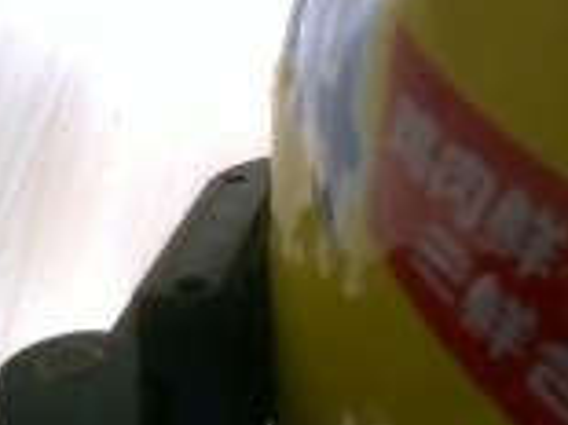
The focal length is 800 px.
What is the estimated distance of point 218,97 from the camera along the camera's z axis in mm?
348

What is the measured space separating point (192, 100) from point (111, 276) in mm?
78

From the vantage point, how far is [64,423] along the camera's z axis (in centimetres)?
7.2

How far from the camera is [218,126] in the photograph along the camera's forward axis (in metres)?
0.354

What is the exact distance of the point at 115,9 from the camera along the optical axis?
9.93 inches

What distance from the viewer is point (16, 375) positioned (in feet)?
0.258

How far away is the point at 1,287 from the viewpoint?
228 millimetres

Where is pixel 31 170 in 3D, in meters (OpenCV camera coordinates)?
(-0.067, -0.012, 0.229)

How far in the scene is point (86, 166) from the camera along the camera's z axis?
0.256 metres

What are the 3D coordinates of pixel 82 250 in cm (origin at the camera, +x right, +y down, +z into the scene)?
(-6.2, 1.2, 26.4)

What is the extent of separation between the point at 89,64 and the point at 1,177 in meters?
0.047

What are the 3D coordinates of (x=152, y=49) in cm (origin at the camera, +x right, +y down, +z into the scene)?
(-4.4, -5.6, 28.1)

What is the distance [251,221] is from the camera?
0.317 ft

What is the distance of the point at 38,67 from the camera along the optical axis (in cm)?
22.1
